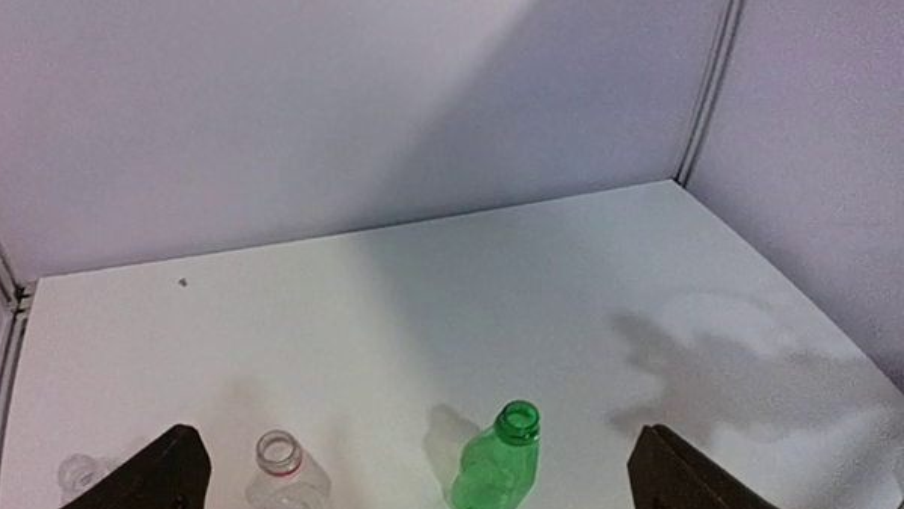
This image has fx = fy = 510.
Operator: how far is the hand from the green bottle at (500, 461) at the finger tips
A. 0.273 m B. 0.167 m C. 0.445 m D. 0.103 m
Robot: A
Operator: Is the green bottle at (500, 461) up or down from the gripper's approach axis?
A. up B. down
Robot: B
